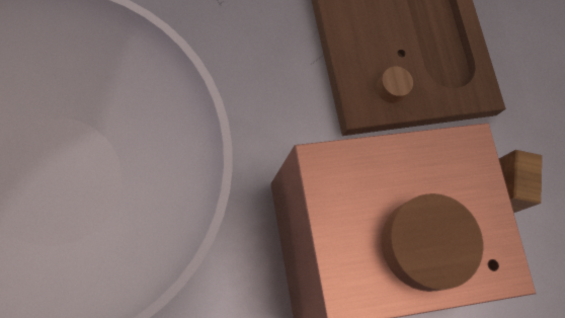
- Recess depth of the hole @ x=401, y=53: 5 mm
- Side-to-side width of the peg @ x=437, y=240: 39 mm
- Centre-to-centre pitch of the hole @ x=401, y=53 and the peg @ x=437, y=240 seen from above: 123 mm
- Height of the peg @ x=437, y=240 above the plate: 12 mm
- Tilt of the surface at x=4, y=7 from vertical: 31°
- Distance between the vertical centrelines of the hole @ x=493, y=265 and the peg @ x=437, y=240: 31 mm
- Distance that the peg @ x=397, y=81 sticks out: 10 mm
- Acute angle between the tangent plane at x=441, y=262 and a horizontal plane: 0°
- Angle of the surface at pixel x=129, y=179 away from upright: 62°
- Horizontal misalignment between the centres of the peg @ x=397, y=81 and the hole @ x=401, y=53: 24 mm
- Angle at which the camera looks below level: 70°
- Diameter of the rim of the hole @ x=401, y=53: 5 mm
